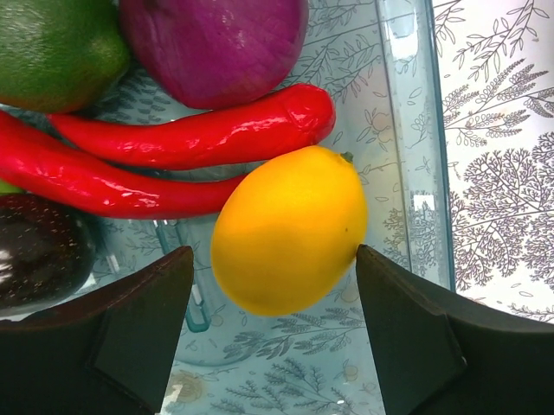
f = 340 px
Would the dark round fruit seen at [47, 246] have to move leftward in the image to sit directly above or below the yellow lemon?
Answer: no
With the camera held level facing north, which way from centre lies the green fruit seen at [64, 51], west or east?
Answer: west
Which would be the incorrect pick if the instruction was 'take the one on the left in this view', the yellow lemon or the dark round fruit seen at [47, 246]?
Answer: the yellow lemon
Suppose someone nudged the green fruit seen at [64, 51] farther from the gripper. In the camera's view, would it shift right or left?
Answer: left
